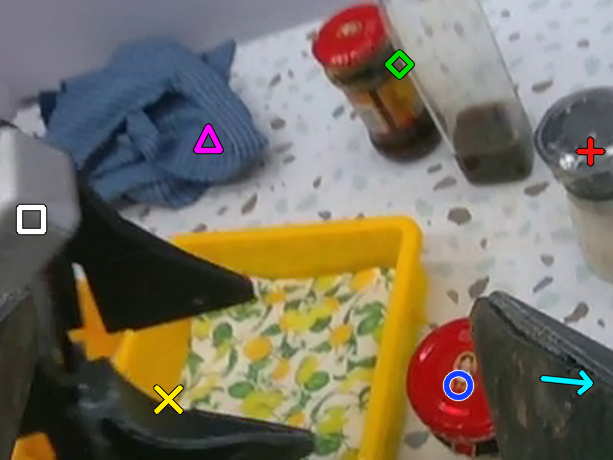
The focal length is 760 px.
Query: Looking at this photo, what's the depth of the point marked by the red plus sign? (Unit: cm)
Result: Maybe 43.3 cm.
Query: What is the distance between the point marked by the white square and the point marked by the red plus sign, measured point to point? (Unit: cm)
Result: Estimated: 32.2 cm.
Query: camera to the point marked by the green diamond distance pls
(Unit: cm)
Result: Roughly 60.3 cm from the viewpoint.
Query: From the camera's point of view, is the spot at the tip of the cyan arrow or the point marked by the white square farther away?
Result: The point marked by the white square is more distant.
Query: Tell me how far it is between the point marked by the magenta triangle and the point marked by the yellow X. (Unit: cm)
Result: About 27.3 cm apart.
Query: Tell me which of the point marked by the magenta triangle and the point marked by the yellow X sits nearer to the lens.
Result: The point marked by the yellow X is closest.
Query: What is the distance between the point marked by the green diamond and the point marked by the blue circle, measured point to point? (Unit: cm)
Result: Looks like 30.0 cm.
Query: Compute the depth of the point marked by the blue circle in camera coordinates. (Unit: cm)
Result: 38.7 cm.
